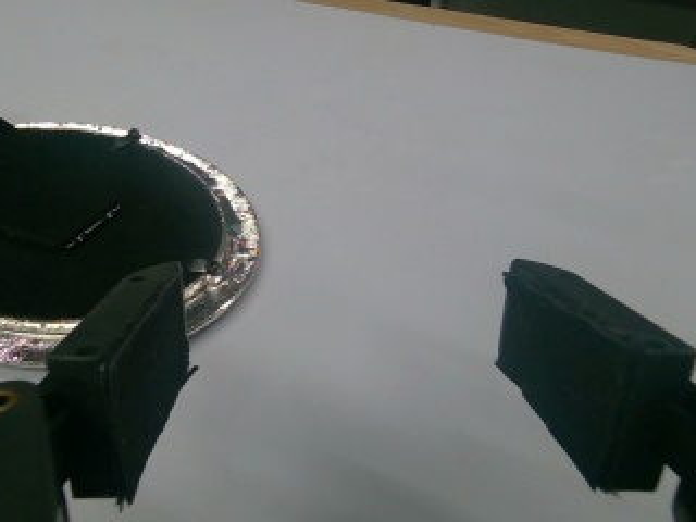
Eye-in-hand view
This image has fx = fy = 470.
Seen from the camera, the round silver foil dish at (238,233) lies at a depth of 18.9cm.
The depth of pixel (616,44) is 42.8cm.
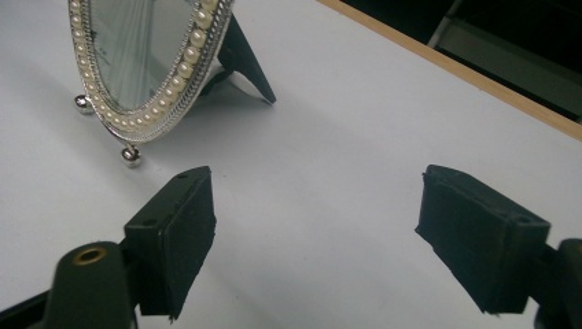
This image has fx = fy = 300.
Seen from the camera, pixel (501,45) lies at a depth of 149.3cm.
The depth of the dark easel prop at (245,58) is 20.8cm.
